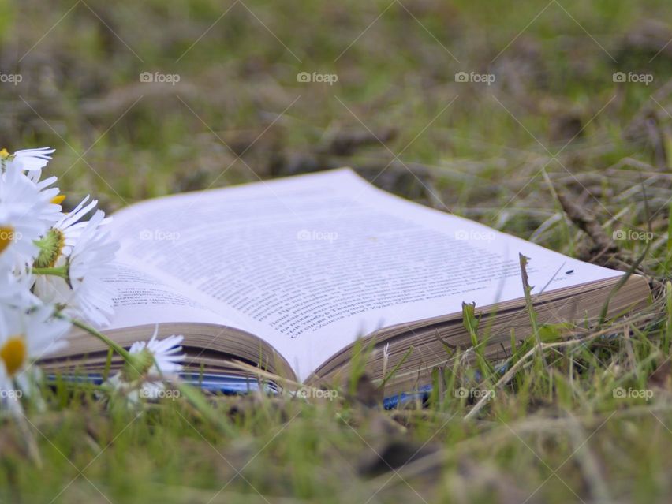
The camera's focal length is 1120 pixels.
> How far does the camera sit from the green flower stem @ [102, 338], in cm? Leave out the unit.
39.9
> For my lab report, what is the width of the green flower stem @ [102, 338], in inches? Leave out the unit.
0.1
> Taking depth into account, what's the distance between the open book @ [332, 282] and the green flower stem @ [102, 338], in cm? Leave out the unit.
12.9
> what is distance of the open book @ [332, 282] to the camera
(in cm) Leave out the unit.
49.4
